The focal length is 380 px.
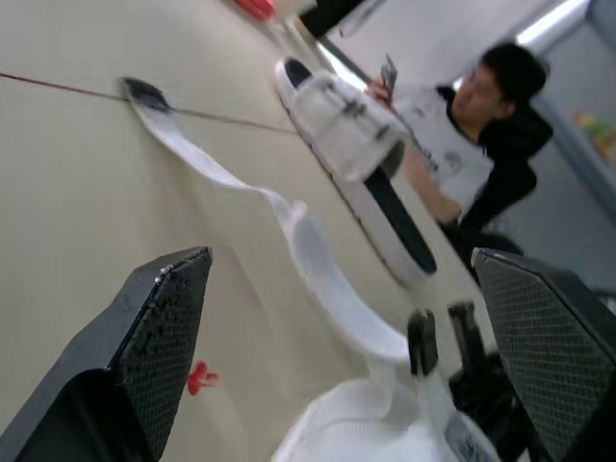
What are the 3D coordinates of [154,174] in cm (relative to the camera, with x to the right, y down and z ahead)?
(-7.7, -2.8, 18.9)

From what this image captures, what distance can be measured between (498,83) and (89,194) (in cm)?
110.7

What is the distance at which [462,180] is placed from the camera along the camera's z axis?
3.463ft

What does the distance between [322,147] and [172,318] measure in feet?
0.992

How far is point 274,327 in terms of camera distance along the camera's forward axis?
198 millimetres

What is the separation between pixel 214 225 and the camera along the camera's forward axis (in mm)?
204

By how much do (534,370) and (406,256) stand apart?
0.923 feet

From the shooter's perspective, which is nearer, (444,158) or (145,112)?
(145,112)

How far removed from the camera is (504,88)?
1.008 m

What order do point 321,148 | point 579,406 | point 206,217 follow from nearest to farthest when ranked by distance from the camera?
point 579,406
point 206,217
point 321,148

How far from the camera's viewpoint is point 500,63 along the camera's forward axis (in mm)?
990

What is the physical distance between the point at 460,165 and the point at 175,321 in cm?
110.7

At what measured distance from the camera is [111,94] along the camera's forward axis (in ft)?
0.632

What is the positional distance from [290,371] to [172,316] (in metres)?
0.127

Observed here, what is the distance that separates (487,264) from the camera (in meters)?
0.096

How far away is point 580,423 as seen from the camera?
64mm

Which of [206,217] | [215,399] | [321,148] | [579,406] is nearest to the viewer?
[579,406]

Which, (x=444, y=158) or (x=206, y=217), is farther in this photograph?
(x=444, y=158)

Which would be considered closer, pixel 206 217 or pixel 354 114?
pixel 206 217

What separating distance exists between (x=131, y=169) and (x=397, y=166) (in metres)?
0.293

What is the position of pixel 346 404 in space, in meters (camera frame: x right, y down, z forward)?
(0.018, 0.083, 0.180)

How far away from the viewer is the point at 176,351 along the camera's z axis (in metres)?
0.076

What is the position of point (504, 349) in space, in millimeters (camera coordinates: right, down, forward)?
(47, 28, 90)
